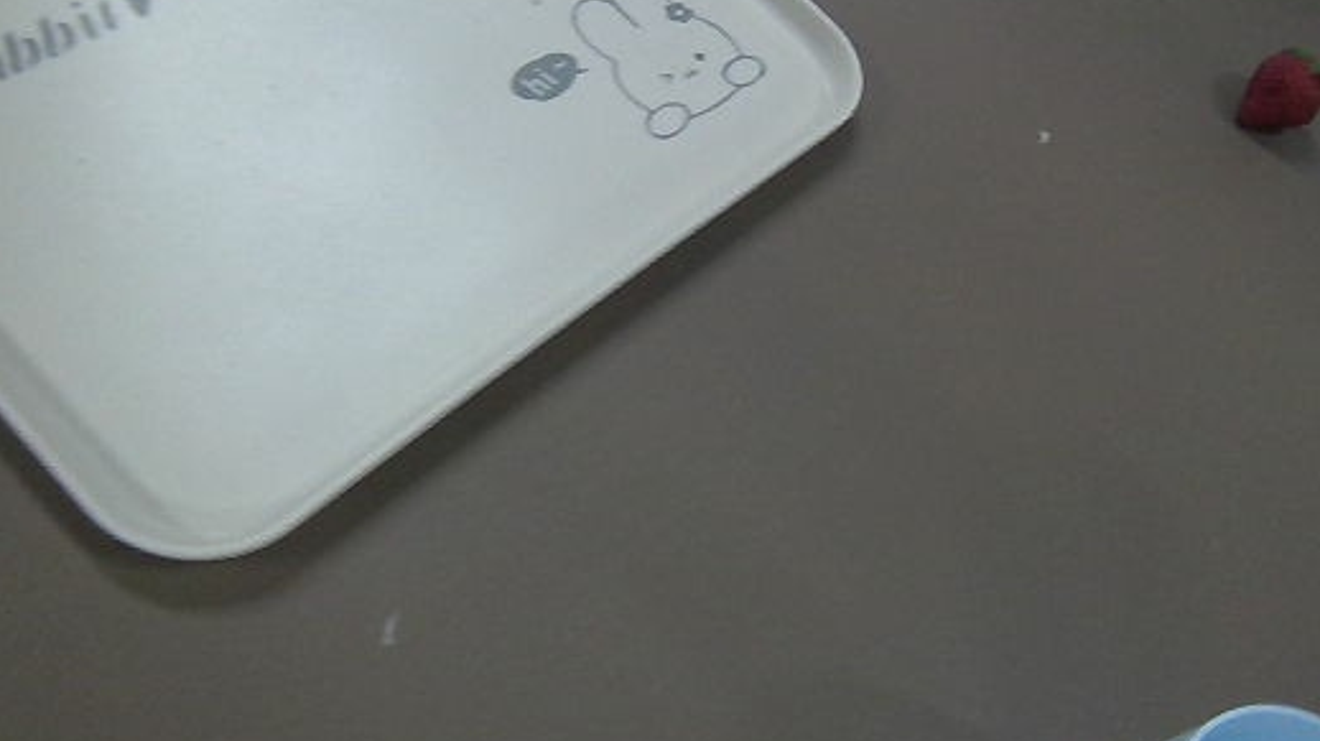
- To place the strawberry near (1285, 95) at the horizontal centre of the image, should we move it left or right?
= left
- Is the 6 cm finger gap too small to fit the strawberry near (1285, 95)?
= no
